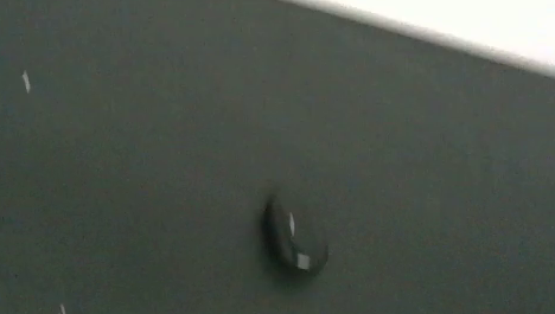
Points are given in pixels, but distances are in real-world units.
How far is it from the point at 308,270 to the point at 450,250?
135 millimetres

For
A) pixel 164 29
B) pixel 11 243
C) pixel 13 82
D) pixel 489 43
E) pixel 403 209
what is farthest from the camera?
pixel 489 43

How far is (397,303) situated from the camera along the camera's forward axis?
0.379 meters

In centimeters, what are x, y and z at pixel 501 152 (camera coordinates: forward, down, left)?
(51.7, -0.3, -21.5)

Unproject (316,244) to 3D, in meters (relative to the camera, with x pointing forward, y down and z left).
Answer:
(0.361, 0.062, -0.026)

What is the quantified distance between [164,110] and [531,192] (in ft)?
1.134

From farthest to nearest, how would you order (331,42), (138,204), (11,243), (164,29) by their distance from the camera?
1. (331,42)
2. (164,29)
3. (138,204)
4. (11,243)

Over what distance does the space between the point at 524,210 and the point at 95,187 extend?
0.374 meters

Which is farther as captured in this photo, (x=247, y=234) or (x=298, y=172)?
(x=298, y=172)

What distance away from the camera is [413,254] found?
410 millimetres

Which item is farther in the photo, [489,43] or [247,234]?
[489,43]

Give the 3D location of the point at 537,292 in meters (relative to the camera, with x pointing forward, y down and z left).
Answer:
(0.429, 0.111, -0.212)

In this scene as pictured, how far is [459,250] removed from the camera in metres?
0.428

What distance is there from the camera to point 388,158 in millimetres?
464

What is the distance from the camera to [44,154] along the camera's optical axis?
35.7 cm

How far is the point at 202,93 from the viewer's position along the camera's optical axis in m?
0.438

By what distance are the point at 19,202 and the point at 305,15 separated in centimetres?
34.1

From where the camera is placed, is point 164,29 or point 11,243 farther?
point 164,29

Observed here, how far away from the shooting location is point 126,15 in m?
0.464

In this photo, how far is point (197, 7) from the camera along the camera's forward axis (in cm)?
50.0

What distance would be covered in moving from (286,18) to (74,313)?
0.355 meters

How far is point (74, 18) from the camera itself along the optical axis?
443 mm

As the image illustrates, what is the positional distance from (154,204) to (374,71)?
27.2 cm
